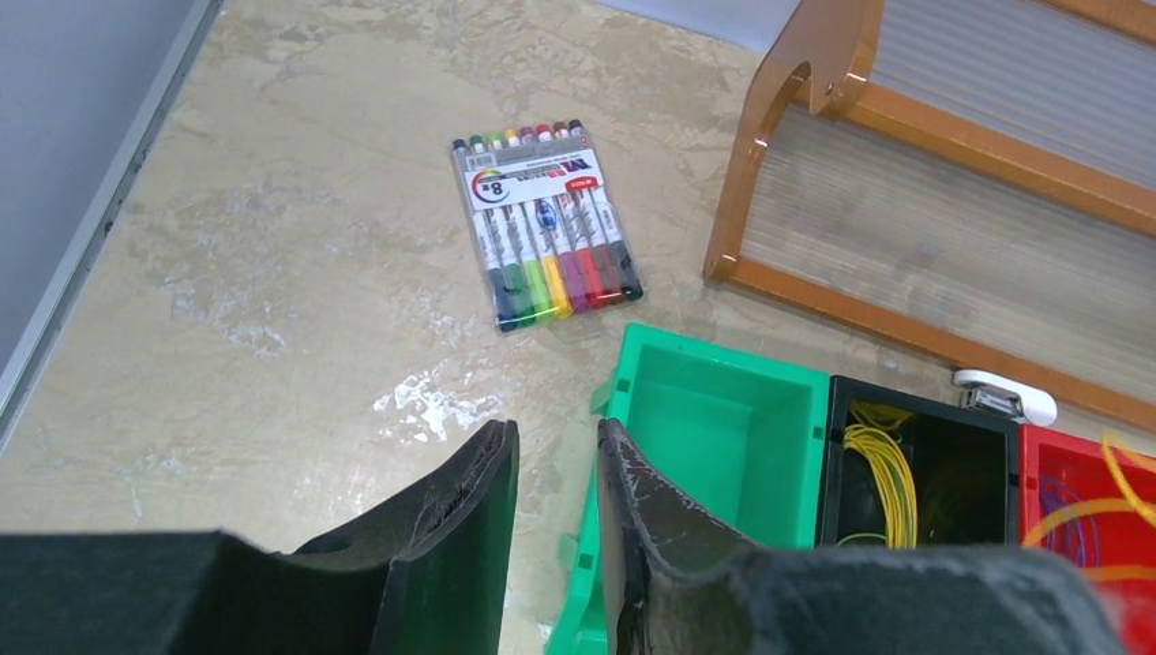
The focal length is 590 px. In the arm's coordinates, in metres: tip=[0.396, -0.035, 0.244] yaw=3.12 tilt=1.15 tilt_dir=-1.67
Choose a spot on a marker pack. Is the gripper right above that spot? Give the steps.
Marker pack: at (555, 259)
Going straight down, the gripper lands at: (513, 486)
Error right in the picture ≈ 0.022 m
Error up in the picture ≈ 0.147 m
Picture right, in the arm's axes = (cos(yaw), sin(yaw)) = (cos(3.12), sin(3.12)) = (-1.000, 0.022)
Picture up, in the arm's axes = (-sin(yaw), cos(yaw)) = (-0.022, -1.000)
Move = error right × picture right + error up × picture up = 0.022 × (-1.000, 0.022) + 0.147 × (-0.022, -1.000) = (-0.025, -0.147) m
Goal = tip + move = (0.396, -0.035) + (-0.025, -0.147) = (0.371, -0.182) m
Distance to move = √((-0.025)² + (-0.147)²) = 0.149 m
Lined up (within 0.02 m)? 0.149 ≥ 0.02, so no
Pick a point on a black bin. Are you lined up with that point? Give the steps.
Black bin: at (957, 442)
Going straight down, the gripper lands at: (513, 486)
Error right in the picture ≈ 0.274 m
Error up in the picture ≈ 0.026 m
Picture right, in the arm's axes = (cos(yaw), sin(yaw)) = (cos(3.12), sin(3.12)) = (-1.000, 0.022)
Picture up, in the arm's axes = (-sin(yaw), cos(yaw)) = (-0.022, -1.000)
Move = error right × picture right + error up × picture up = 0.274 × (-1.000, 0.022) + 0.026 × (-0.022, -1.000) = (-0.275, -0.020) m
Goal = tip + move = (0.396, -0.035) + (-0.275, -0.020) = (0.121, -0.055) m
Distance to move = √((-0.275)² + (-0.020)²) = 0.276 m
Lined up (within 0.02 m)? 0.276 ≥ 0.02, so no
